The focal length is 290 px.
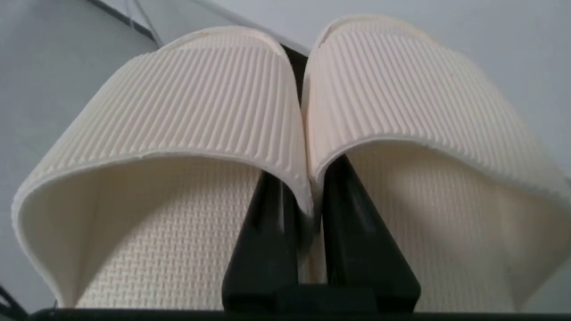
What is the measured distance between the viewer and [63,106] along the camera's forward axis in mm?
1435

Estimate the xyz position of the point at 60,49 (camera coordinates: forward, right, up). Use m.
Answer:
(1.583, -1.207, 0.596)

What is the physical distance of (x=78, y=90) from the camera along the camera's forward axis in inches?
57.47

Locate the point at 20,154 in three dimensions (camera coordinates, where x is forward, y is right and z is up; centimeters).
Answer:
(136.0, -122.3, 2.1)

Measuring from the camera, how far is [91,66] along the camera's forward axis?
1.51 m

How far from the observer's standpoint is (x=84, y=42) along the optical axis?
1.58 metres

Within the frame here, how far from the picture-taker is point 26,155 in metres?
1.35

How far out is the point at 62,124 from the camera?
4.571 ft

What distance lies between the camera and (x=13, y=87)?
1.52 meters

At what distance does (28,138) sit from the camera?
138.9 centimetres

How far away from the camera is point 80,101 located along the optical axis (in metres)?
1.43
